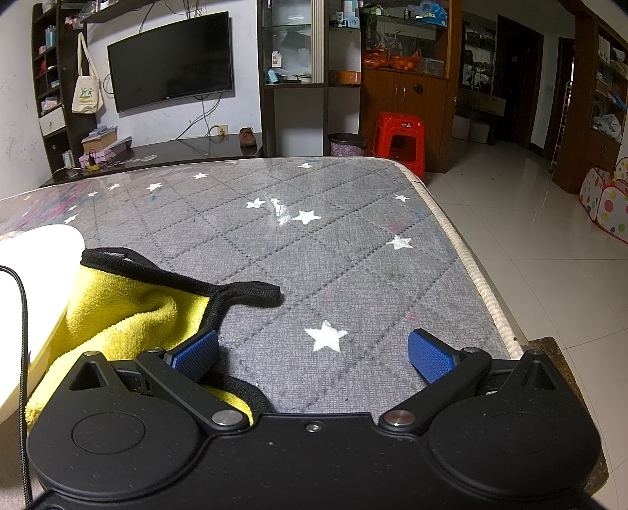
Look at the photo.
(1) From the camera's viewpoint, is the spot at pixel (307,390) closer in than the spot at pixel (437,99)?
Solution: yep
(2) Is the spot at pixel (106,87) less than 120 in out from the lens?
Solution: yep
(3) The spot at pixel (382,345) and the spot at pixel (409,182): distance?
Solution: 9.0 in
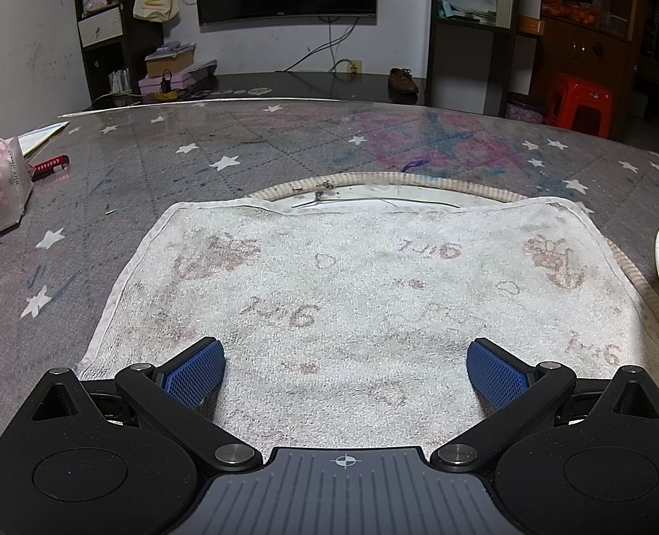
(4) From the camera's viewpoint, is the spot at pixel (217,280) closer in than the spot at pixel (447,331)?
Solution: nope
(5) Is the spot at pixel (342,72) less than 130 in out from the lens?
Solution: yep
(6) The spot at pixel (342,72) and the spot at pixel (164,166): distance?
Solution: 78.1 in
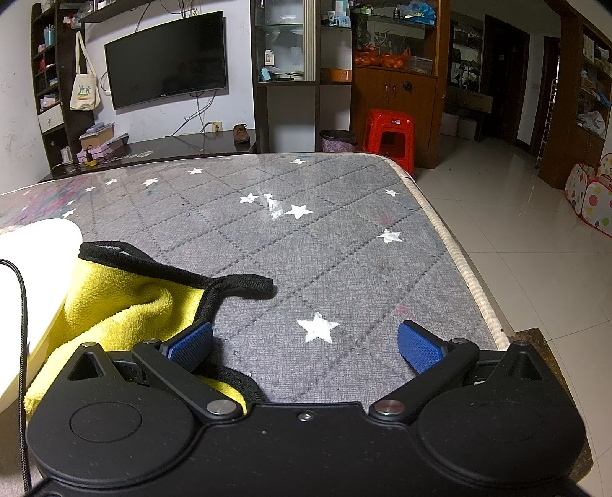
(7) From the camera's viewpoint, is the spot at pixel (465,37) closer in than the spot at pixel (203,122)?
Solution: nope
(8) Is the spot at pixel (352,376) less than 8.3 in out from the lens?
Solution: yep
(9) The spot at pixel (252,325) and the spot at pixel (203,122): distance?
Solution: 88.3 in
